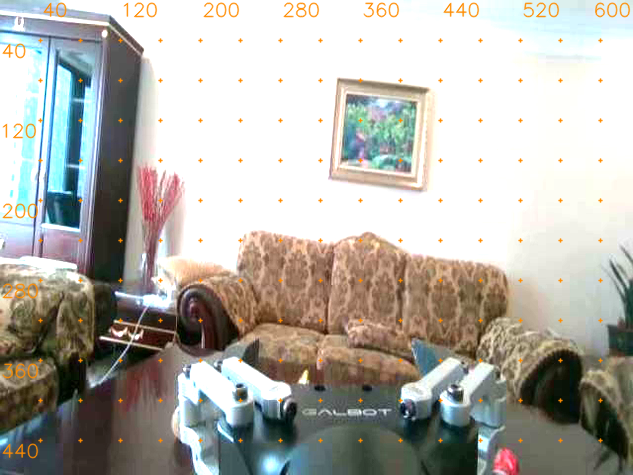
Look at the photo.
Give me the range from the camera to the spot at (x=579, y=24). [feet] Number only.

8.6

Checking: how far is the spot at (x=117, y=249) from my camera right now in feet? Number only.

9.3

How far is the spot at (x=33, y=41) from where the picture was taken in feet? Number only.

8.5

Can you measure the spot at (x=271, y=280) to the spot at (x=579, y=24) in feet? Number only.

9.6

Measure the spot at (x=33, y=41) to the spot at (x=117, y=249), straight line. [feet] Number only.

4.6

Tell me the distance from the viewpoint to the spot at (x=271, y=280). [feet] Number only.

8.1

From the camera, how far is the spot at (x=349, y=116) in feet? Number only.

9.2

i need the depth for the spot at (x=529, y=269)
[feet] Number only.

8.7

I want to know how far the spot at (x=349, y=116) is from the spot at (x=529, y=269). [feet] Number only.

5.9

